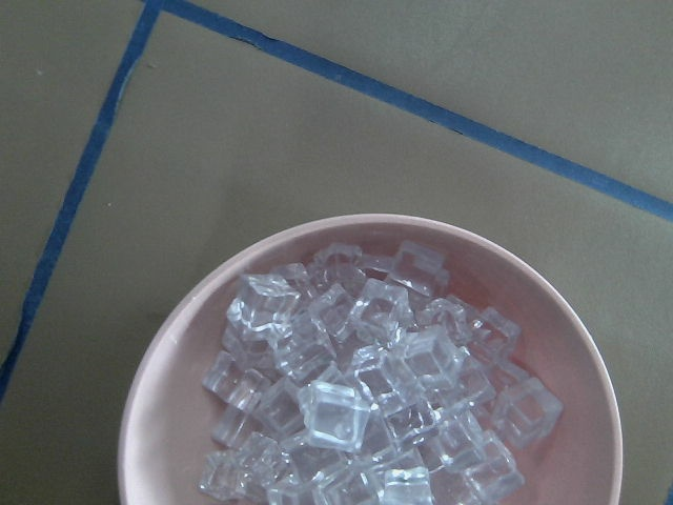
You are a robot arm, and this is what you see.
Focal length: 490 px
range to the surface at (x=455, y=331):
23.4 centimeters
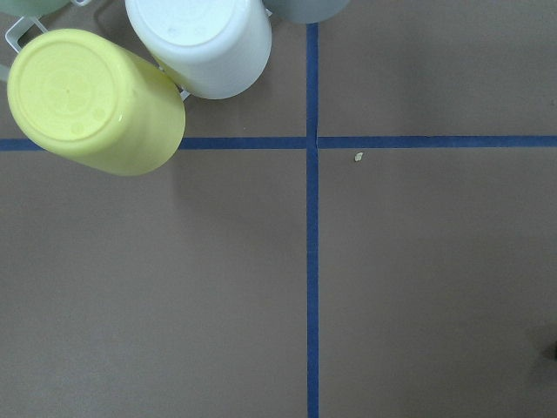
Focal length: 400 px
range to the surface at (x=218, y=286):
34.6 centimeters
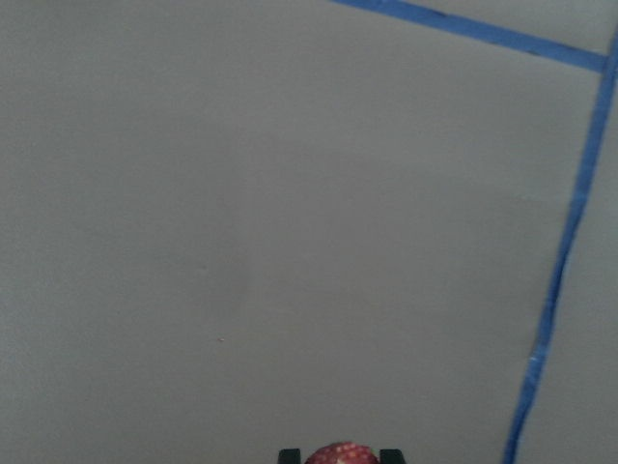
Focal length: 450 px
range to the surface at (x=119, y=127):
23.6 centimeters
